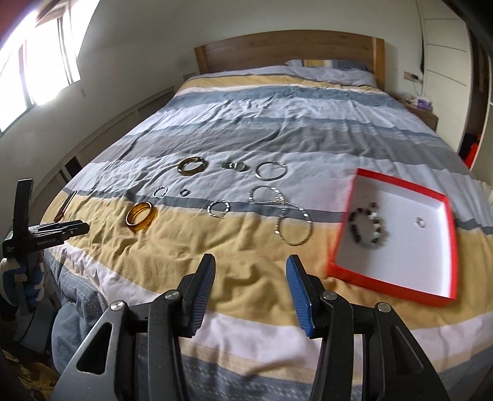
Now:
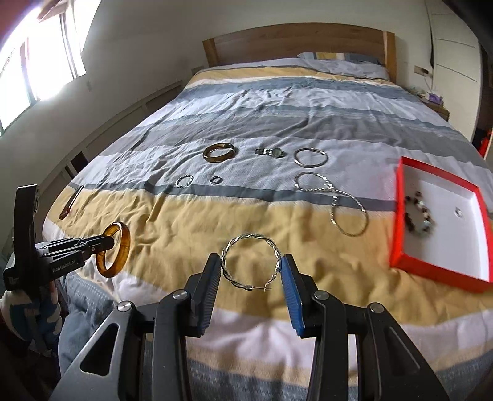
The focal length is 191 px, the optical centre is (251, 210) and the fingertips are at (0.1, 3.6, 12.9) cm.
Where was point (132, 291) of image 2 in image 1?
[111, 284]
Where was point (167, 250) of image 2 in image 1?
[140, 251]
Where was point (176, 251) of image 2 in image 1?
[146, 253]
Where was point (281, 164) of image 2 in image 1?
[242, 177]
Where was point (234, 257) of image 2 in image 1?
[188, 260]
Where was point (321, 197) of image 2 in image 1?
[271, 209]
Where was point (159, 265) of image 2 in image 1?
[134, 263]
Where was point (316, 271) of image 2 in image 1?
[251, 275]
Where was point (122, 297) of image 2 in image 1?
[105, 289]
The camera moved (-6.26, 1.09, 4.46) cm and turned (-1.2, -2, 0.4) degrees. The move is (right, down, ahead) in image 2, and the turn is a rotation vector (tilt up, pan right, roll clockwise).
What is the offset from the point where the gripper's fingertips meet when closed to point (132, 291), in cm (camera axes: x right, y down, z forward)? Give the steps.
Match in image 1: (111, 284)
Lens distortion: too large to triangulate
Depth by eye ≈ 20.9 cm
Right of the camera ≈ -16.5 cm
Down from the camera ≈ 11.3 cm
Offset = (right, down, depth) - fingertips = (-16.5, 11.3, 20.9) - (0.1, 3.6, 12.9) = (-16.6, 7.7, 8.0) cm
Would closing now pinch that exact spot? no
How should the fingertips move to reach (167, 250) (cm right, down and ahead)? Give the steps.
Match in image 1: (140, 251)
Lens distortion: too large to triangulate
Depth by eye ≈ 24.7 cm
Right of the camera ≈ -11.8 cm
Down from the camera ≈ 5.6 cm
Offset = (right, down, depth) - fingertips = (-11.8, 5.6, 24.7) - (0.1, 3.6, 12.9) = (-11.9, 2.0, 11.8) cm
Would closing now pinch that exact spot? no
